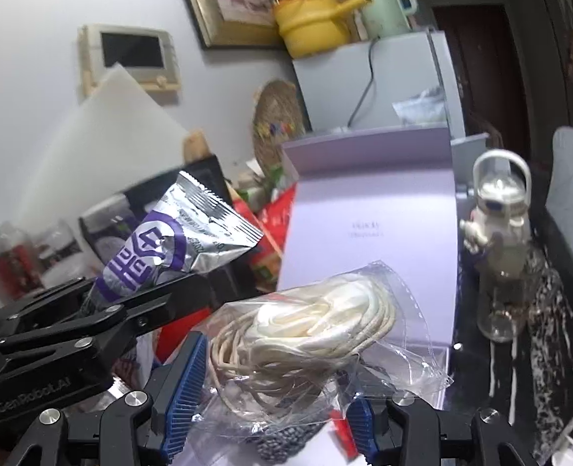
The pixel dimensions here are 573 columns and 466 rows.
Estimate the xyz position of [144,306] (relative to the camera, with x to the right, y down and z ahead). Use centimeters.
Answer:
(-6.0, 3.1, 11.8)

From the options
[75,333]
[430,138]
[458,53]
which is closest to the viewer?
[75,333]

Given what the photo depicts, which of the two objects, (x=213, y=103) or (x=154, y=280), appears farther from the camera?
(x=213, y=103)

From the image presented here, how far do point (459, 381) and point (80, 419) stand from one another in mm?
360

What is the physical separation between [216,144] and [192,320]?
51.4 cm

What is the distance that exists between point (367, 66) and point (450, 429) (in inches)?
38.27

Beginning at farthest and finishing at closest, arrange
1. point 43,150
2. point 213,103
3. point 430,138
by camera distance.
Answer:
1. point 213,103
2. point 43,150
3. point 430,138

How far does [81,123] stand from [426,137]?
51.5 cm

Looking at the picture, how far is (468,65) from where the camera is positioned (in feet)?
8.858

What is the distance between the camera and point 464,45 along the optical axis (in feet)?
8.543

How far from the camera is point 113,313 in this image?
0.102 meters

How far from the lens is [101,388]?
7.8 cm

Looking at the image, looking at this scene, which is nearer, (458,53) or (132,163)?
(132,163)

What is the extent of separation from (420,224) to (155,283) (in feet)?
0.972

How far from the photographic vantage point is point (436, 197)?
33.3 cm

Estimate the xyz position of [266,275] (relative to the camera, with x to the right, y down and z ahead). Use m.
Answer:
(-0.027, 0.058, 0.420)

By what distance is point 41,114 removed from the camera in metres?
0.354

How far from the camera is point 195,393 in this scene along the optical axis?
87 millimetres

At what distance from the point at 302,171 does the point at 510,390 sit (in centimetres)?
40.3

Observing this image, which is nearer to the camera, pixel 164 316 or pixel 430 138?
pixel 164 316

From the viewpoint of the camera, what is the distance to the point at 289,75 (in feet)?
3.455

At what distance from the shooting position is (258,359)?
103 millimetres

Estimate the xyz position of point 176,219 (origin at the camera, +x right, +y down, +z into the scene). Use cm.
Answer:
(-5.6, -0.7, 14.8)
